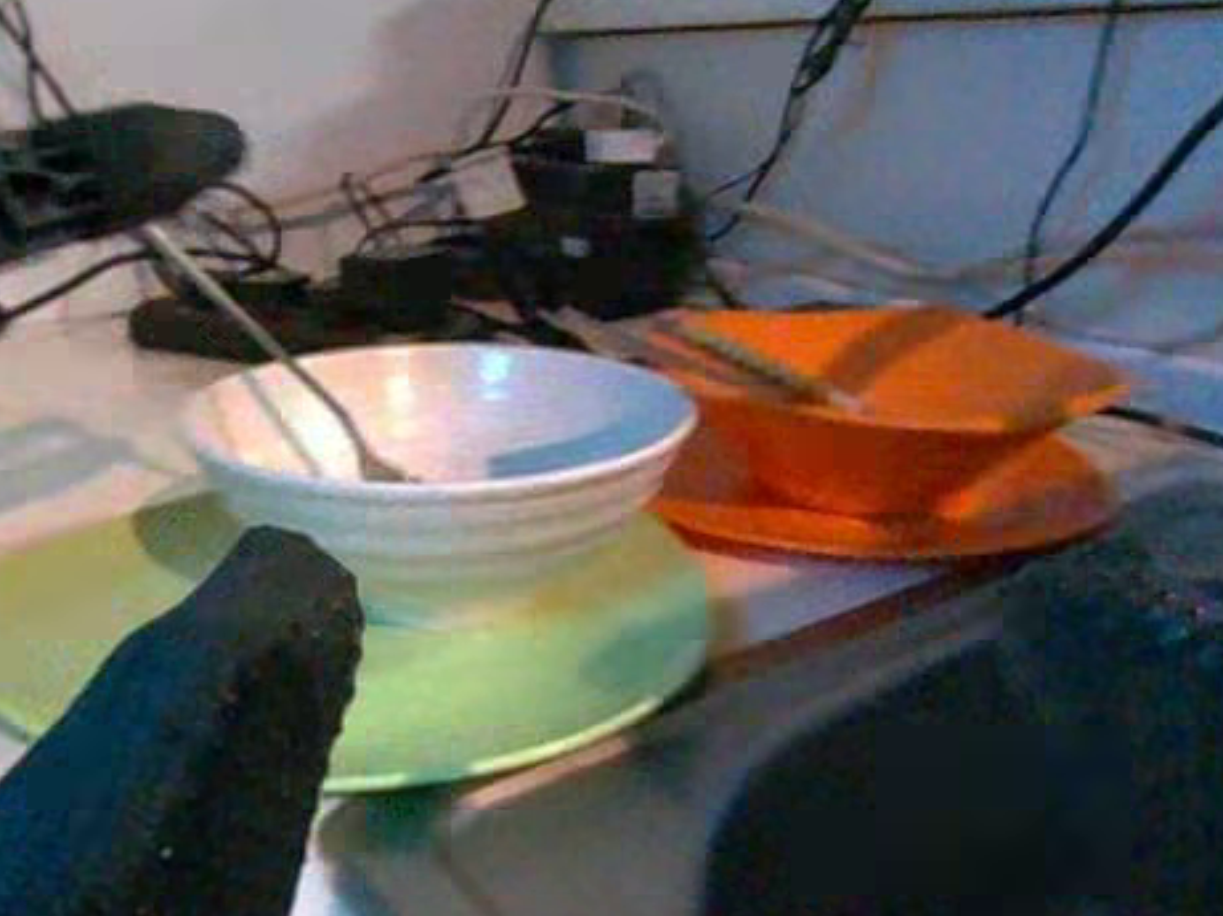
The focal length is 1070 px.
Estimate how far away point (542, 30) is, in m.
0.909
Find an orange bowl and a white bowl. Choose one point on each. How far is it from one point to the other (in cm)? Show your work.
Orange bowl: at (959, 391), depth ≈ 49.2 cm
White bowl: at (534, 447), depth ≈ 40.1 cm
Offset across the image ≈ 19.1 cm
Depth offset = 49.2 - 40.1 = 9.1 cm
Total distance = √(offset across the image² + depth offset²) = √(19.1² + 9.1²) = 21.2 cm
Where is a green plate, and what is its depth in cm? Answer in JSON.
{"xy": [518, 691], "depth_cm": 30.6}
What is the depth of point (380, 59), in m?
0.850
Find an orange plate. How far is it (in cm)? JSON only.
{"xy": [1041, 497], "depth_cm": 42.5}
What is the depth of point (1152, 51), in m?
0.504
